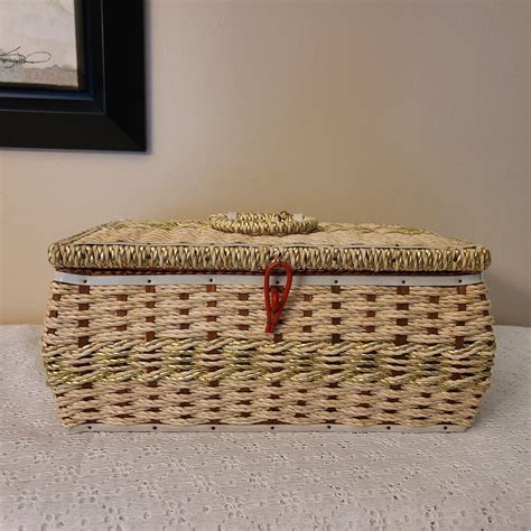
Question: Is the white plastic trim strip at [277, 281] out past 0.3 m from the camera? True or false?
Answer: True.

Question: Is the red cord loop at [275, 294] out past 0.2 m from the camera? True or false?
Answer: True.

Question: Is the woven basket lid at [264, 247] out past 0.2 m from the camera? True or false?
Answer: True.

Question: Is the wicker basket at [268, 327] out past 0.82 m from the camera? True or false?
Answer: False.

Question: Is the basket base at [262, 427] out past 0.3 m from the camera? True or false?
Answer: True.

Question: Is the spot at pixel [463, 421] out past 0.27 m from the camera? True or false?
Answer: True.

